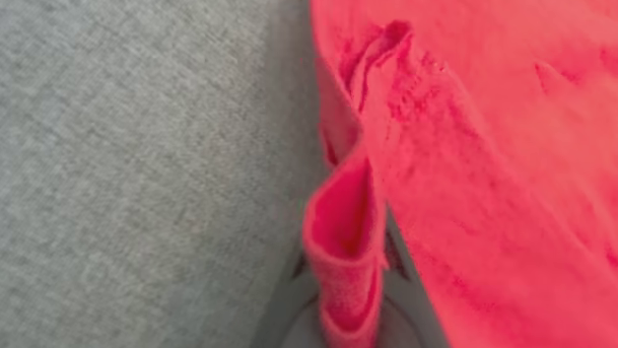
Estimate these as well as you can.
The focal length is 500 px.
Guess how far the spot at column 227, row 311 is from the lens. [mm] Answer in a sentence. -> The distance between the lens and the spot at column 227, row 311 is 101 mm.
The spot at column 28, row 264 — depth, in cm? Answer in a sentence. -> The camera sees the spot at column 28, row 264 at a depth of 9 cm.
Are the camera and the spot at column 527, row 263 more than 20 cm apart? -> Nope.
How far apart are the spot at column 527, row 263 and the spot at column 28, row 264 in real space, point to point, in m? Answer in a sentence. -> A string stretched from the spot at column 527, row 263 to the spot at column 28, row 264 would measure 0.11 m.
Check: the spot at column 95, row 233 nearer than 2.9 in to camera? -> Nope.
